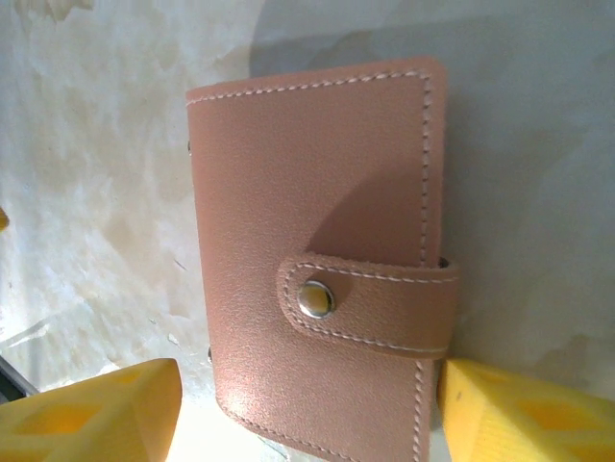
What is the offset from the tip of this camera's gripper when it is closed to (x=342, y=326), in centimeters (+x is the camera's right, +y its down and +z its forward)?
(0.8, -1.4, -0.4)

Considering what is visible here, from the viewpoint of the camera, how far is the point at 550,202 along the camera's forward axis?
0.081 meters

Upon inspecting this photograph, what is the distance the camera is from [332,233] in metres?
0.088

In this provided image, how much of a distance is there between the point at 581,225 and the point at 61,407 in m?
0.109

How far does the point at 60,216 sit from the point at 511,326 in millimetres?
237

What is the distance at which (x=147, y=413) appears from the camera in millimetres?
76

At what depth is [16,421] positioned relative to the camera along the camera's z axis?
0.063 meters

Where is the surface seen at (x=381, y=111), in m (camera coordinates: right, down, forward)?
(0.015, -0.026, 0.078)

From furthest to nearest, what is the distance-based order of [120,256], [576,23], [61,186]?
[61,186], [120,256], [576,23]

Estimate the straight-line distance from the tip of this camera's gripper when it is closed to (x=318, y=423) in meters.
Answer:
0.021

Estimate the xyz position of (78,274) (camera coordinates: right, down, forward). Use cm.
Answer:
(-13.6, 2.4, 22.3)

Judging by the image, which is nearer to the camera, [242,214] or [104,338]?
[242,214]

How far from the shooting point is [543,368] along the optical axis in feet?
0.290

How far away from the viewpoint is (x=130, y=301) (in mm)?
193

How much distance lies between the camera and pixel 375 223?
8.3cm

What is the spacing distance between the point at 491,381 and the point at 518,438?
0.056 ft

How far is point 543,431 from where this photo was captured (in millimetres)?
60

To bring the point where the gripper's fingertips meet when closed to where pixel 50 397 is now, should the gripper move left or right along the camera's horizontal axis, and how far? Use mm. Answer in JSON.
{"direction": "left", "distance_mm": 49}

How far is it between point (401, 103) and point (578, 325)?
6.2 centimetres

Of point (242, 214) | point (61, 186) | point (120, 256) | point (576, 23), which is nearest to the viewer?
point (576, 23)

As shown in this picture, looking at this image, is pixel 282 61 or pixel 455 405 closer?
pixel 455 405

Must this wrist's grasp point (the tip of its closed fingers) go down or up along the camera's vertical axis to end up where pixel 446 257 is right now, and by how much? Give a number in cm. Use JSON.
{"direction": "up", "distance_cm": 3.0}

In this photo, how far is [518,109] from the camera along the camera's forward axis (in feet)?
0.265

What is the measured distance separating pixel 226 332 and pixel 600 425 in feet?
0.297

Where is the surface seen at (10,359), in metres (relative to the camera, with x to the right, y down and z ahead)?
(-0.270, 0.113, 0.339)

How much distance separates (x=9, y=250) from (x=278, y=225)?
29.0 cm

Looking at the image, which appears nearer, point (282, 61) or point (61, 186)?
point (282, 61)
